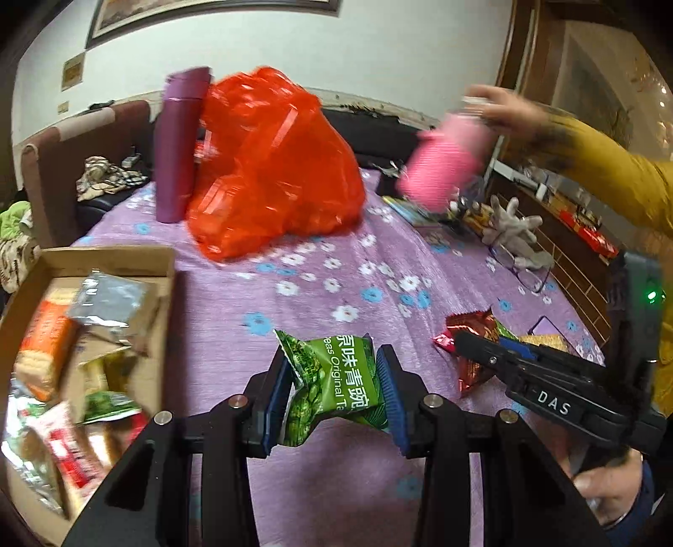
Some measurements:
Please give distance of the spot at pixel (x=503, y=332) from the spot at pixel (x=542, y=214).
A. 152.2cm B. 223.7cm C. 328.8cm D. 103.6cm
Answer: D
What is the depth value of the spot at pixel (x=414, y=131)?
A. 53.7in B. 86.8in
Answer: A
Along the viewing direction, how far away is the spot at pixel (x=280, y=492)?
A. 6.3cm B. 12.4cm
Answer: B
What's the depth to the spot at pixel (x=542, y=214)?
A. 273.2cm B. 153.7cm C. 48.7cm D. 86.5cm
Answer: D
